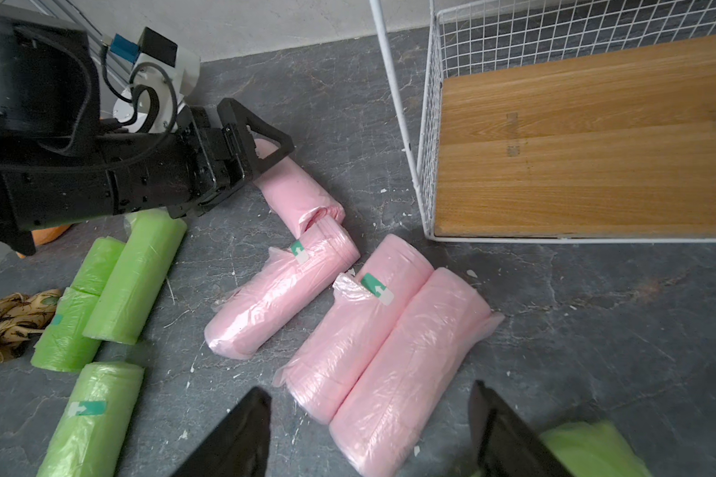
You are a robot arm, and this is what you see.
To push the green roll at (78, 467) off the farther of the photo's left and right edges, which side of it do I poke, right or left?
Left
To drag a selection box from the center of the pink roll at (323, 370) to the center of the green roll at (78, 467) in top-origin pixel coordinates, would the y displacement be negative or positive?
Positive
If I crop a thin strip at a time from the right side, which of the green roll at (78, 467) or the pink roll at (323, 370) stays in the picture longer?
The green roll
